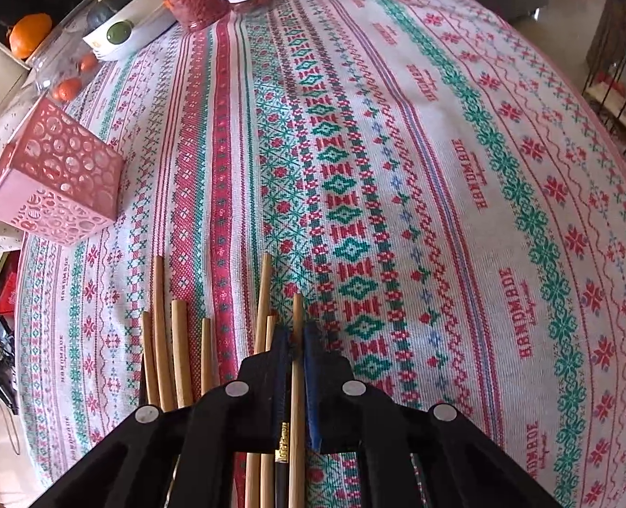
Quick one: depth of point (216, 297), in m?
0.148 m
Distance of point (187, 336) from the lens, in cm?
14.4 cm
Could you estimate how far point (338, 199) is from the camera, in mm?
145 mm
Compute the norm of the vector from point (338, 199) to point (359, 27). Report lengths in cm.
17.1 cm
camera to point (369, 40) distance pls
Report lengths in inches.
7.1 in
